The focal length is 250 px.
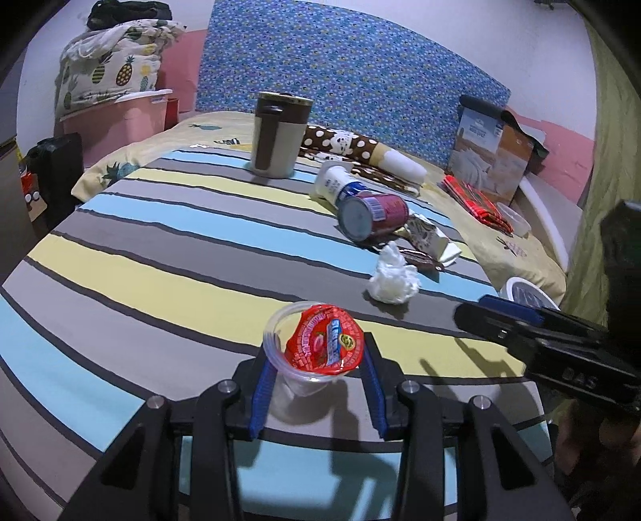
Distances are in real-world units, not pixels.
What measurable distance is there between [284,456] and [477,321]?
0.448 ft

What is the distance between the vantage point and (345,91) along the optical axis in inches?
43.61

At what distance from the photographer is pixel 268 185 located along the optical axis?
1.114 feet

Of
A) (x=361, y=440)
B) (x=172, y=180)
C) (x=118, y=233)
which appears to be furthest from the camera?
(x=172, y=180)

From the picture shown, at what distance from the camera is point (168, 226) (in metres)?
0.217

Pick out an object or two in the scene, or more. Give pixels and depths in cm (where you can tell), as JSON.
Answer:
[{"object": "clear plastic jelly cup", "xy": [317, 349]}, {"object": "white bottle", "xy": [337, 186], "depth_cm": 29.7}, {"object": "striped bedspread", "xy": [160, 257], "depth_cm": 18.4}, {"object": "cardboard box", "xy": [493, 160], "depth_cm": 91.9}]

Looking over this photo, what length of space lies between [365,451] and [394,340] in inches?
3.60

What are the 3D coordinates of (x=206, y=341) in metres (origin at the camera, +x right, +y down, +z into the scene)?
(-0.072, 0.041, 0.143)

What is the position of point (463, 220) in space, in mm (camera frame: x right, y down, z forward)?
(490, -190, 716)

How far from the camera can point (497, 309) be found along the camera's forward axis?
15.7cm

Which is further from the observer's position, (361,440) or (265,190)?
(265,190)

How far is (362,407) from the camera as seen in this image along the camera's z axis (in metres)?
0.136

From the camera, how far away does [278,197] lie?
1.039 ft

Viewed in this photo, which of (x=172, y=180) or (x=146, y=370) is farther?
(x=172, y=180)

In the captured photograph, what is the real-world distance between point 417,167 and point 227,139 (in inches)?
25.98

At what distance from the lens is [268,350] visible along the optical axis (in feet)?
0.328

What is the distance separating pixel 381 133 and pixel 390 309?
1414mm

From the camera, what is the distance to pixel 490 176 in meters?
0.987
